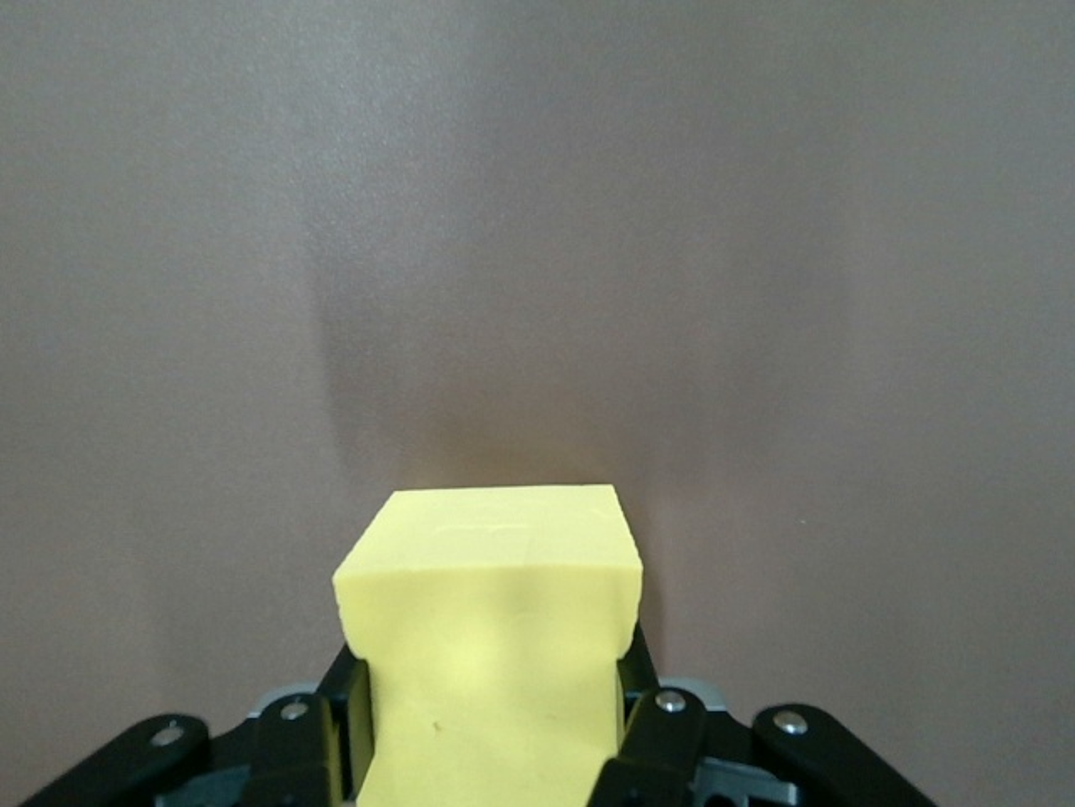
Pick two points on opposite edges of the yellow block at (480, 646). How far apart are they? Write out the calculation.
Real size ≈ 5.5 cm
Edges: (350, 646), (627, 646)
Size in pixels = 627 − 350 = 277 px
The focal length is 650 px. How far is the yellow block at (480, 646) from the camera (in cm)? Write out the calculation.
Depth = focal length × real size ÷ size in pixels = 650 × 5.5 ÷ 277 = 12.9 cm
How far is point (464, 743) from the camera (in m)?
0.13
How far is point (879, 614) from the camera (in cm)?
19.6
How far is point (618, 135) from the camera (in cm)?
17.5
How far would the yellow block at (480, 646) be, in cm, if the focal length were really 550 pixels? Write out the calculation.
Depth = focal length × real size ÷ size in pixels = 550 × 5.5 ÷ 277 = 10.9 cm
